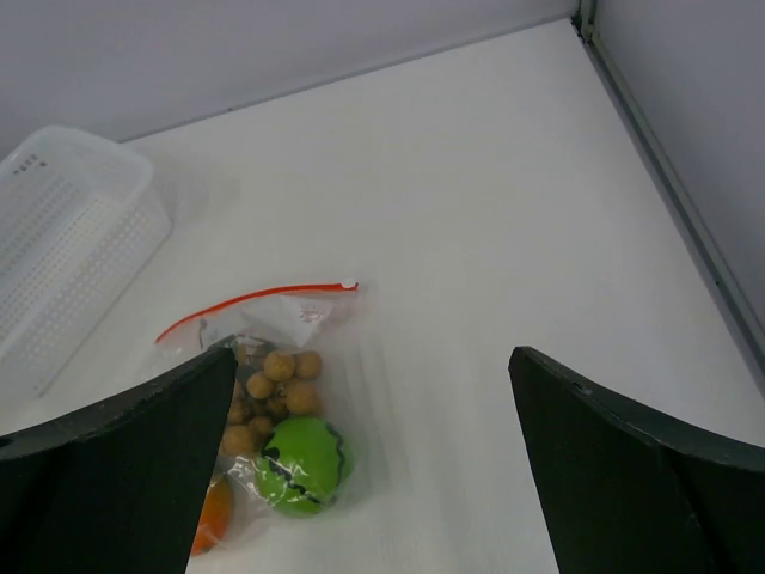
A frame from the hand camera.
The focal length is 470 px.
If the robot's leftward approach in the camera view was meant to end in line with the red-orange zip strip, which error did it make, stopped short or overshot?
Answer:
Stopped short.
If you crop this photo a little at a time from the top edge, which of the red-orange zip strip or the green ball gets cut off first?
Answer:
The red-orange zip strip.
